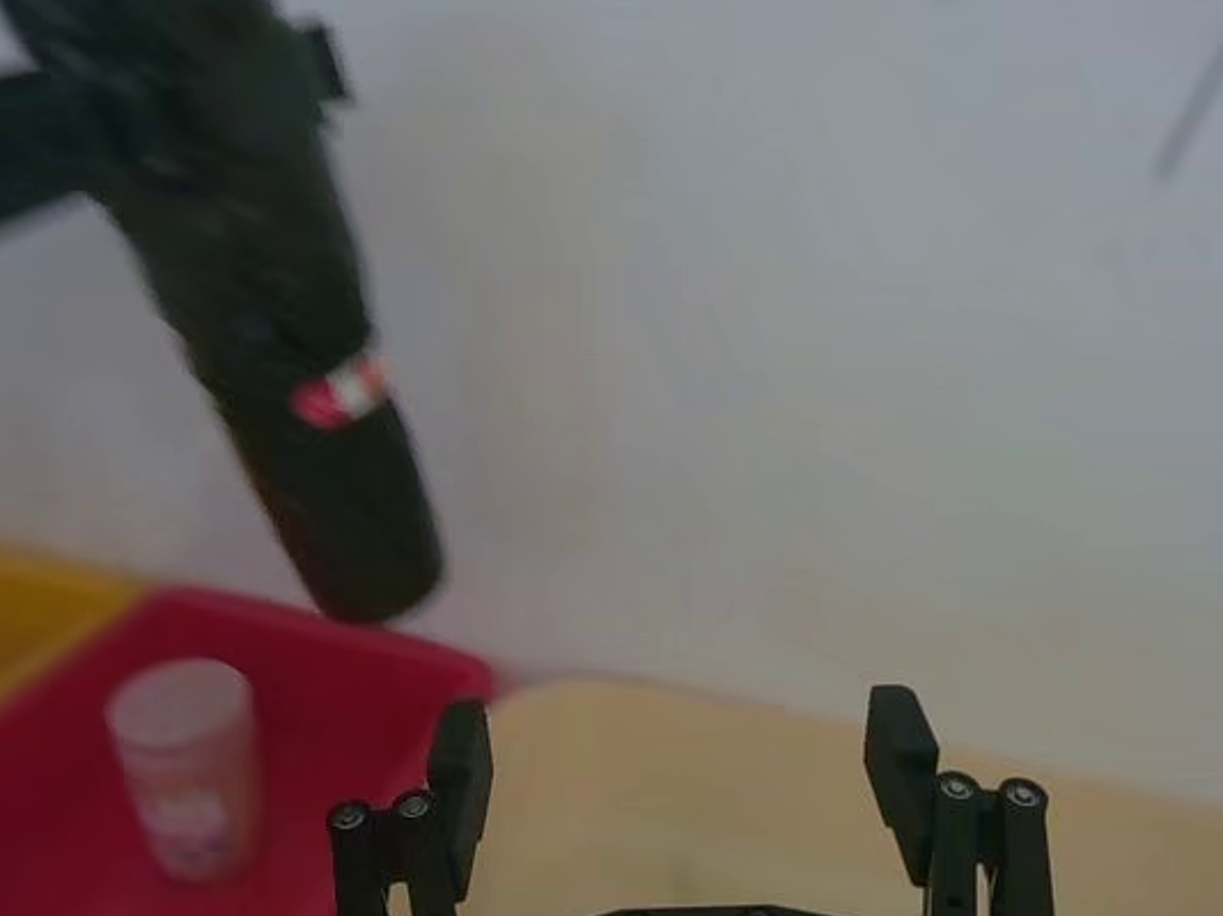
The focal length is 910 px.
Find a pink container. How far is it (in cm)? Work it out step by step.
Location: (182, 722)
Opposite edges: (175, 662), (195, 880)
Size in the image = sqrt((195 - 175)**2 + (880 - 662)**2) = 219 px
Actual size ~ 8.9 cm
Distance = focal length * actual size / size in the image = 910 * 8.9 / 219 = 37.0 cm
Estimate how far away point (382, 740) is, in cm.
42.9
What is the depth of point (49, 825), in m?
0.38
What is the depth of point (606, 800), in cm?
40.5
